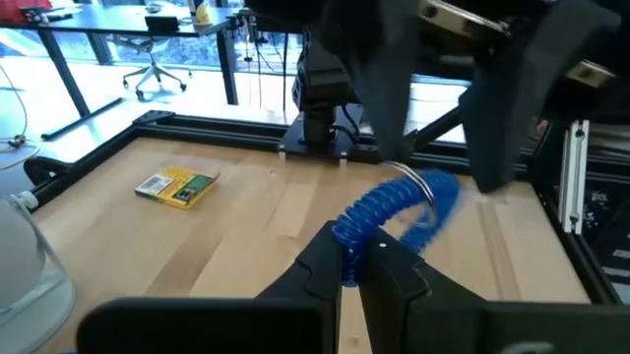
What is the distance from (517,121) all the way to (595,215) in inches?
21.33

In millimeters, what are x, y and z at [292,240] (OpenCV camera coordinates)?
(-32, 77, 409)

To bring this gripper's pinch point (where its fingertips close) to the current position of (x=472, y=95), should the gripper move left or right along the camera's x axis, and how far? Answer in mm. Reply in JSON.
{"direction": "right", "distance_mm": 63}

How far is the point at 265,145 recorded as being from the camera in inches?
22.93

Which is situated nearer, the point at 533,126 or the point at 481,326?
the point at 481,326

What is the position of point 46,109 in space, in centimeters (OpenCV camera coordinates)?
(-234.1, -60.9, 272.1)

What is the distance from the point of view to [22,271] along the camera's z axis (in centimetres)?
29.2

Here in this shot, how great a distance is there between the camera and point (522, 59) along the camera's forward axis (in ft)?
0.39

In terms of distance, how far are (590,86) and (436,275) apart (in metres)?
0.15

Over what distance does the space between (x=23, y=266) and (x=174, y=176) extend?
23.8 centimetres

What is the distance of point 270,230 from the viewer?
16.64 inches

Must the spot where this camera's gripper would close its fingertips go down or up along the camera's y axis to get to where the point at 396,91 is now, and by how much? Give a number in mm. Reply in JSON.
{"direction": "up", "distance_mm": 48}

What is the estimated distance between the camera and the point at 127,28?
178.4 cm

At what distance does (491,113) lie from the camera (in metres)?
0.12

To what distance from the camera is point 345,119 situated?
58.8cm

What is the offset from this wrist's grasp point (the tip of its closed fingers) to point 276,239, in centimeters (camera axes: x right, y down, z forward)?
(-6.4, 5.7, 30.2)

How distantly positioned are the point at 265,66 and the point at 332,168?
2.47 meters

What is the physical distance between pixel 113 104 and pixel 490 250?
3327 mm

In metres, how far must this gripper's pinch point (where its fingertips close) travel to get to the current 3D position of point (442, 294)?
0.05

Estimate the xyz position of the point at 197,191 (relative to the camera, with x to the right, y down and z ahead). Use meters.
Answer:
(-0.180, 0.017, 0.476)

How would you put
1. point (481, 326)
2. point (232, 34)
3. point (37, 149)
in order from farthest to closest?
point (37, 149) > point (232, 34) > point (481, 326)

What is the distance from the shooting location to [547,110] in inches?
6.76

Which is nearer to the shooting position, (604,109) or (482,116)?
(482,116)

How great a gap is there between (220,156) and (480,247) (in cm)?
43.7

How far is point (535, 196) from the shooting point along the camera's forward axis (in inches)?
18.79

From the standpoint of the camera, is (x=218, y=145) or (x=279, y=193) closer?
(x=279, y=193)

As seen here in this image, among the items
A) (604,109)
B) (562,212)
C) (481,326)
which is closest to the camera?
(481,326)
